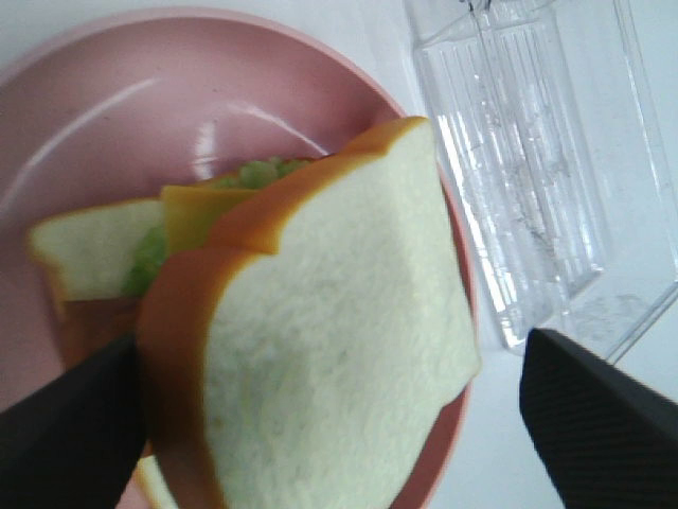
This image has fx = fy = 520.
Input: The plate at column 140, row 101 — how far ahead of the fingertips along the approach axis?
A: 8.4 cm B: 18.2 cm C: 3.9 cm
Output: A
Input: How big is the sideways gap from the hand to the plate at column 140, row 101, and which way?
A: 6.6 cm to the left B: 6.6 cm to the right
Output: A
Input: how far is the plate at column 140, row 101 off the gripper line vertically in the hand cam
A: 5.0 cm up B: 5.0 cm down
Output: A
